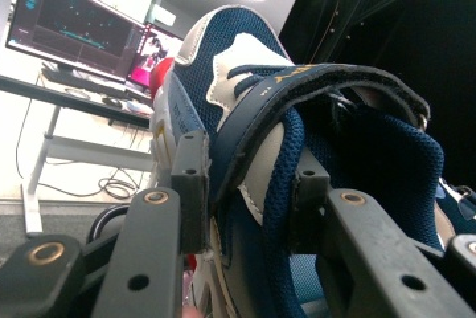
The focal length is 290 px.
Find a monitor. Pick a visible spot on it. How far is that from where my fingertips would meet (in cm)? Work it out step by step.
Where the fingertips would meet: at (244, 164), depth ≈ 11.2 cm
Monitor: at (76, 33), depth ≈ 137.5 cm
Ahead = object depth − fingertip depth = 137.5 − 11.2 = 126.3 cm
Right of the fingertips ≈ -70.2 cm
Down from the fingertips ≈ -60.6 cm
Distance = √(ahead² + right² + down²) = √(126.3² + (-70.2)² + (-60.6)²) = 156.7 cm
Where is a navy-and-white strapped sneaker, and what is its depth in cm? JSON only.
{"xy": [277, 110], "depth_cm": 8.6}
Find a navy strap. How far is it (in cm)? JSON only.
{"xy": [302, 82], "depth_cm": 8.7}
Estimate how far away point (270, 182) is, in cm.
8.2
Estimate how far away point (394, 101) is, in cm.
9.6
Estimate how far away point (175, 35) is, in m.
1.754
